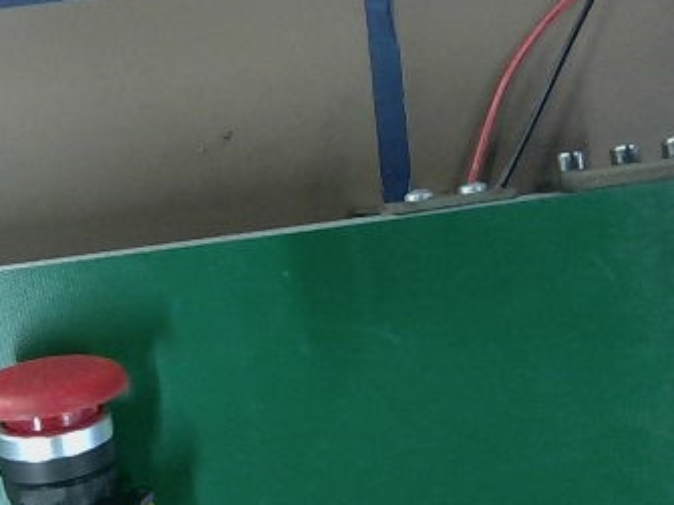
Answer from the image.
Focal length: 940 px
the point at (411,79) range from camera: 317 millimeters
the point at (574,399) camera distance: 257 millimeters
camera range to the point at (616,43): 322 millimeters
the point at (640,461)–the point at (332,419) distance: 83 millimeters
the point at (552,262) z-depth: 255 millimeters
the point at (596,363) depth: 258 millimeters
the point at (640,461) camera range: 260 millimeters
